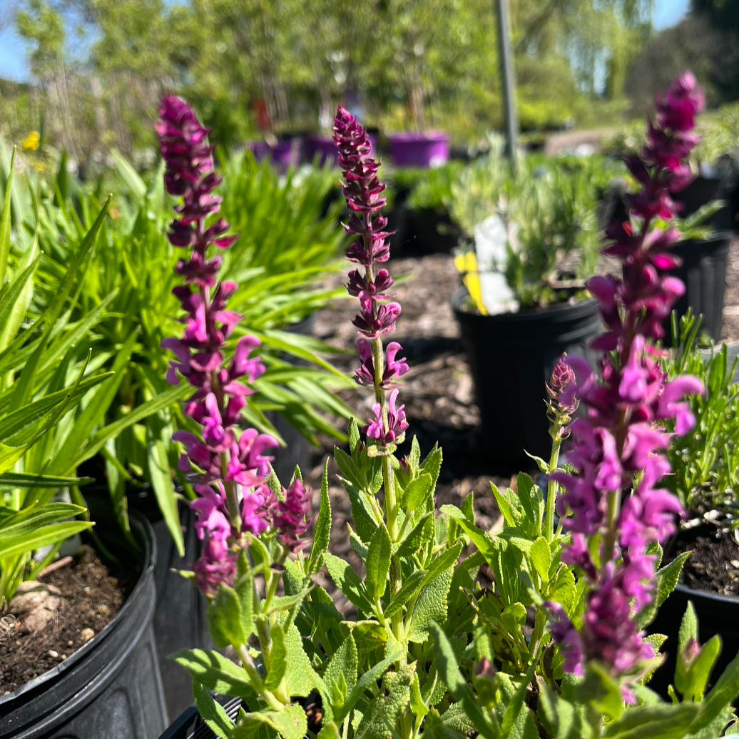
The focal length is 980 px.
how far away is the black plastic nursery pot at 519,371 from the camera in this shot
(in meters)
Roughly 1.449 m from the viewpoint.
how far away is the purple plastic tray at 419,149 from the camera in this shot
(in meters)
Roughly 4.775 m from the viewpoint.
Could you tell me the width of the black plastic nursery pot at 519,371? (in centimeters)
My estimate is 24.0 cm.
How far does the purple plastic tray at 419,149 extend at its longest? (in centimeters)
28.6 cm or so.
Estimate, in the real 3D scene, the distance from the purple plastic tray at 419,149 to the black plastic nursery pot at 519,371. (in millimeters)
My estimate is 3495 mm.
